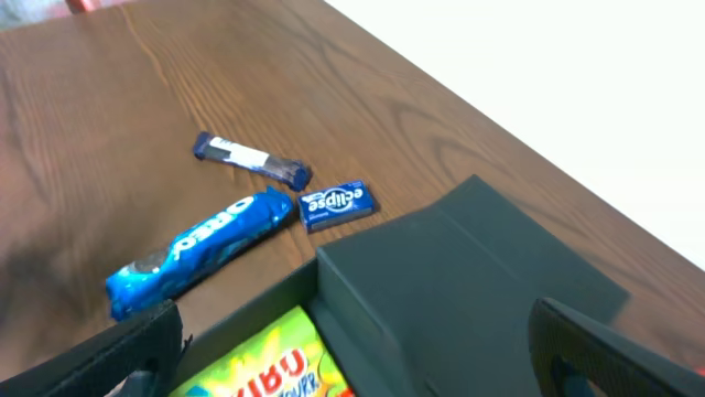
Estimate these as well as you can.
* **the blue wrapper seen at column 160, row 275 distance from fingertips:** 27.0 cm
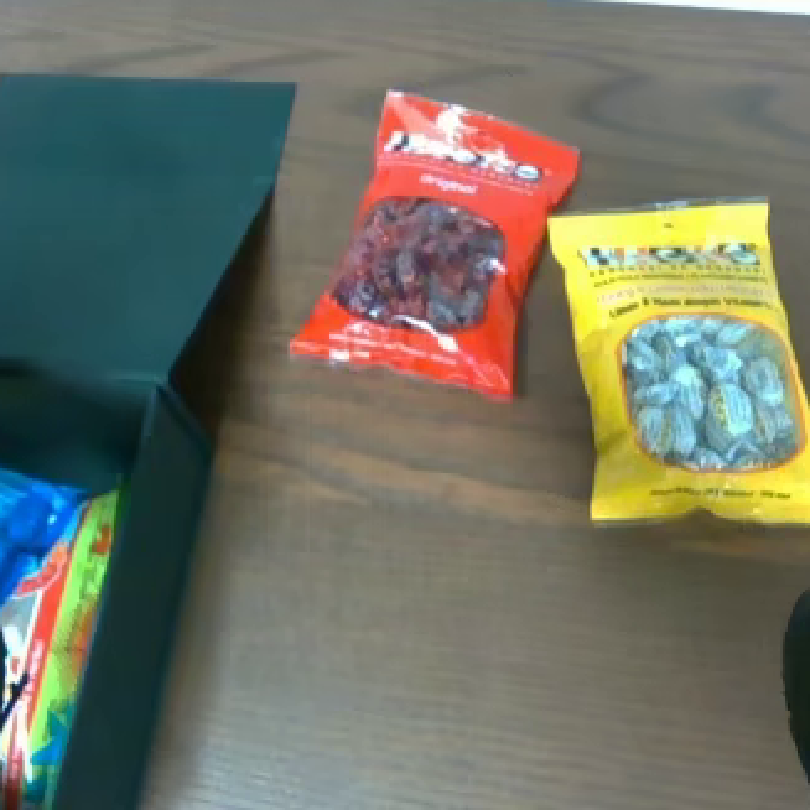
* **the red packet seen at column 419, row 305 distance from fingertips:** 30.5 cm
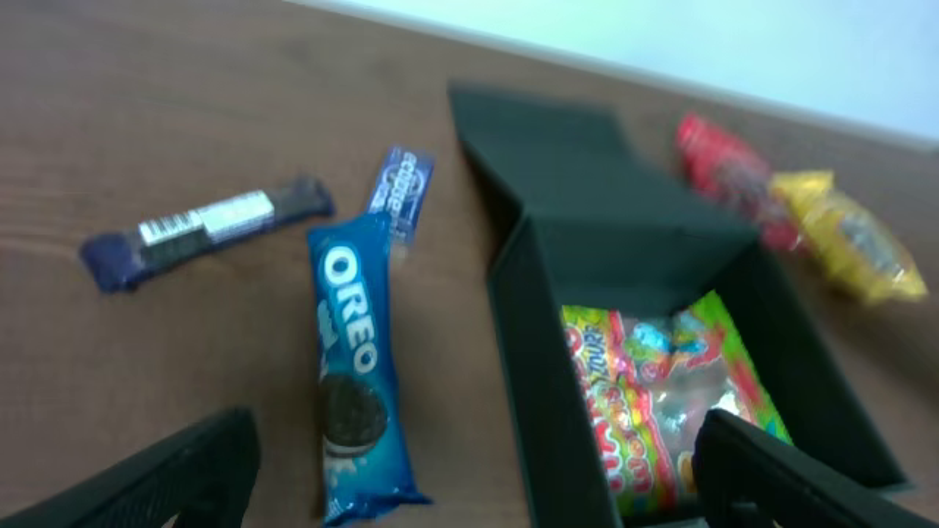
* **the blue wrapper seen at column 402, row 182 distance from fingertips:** 28.3 cm
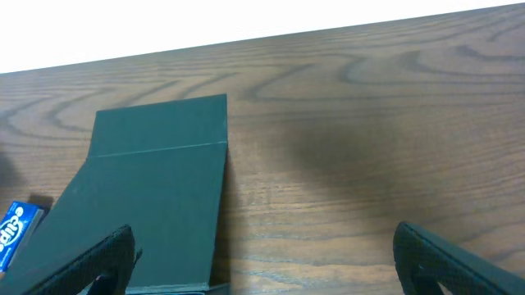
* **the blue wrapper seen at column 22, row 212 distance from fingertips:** 37.6 cm
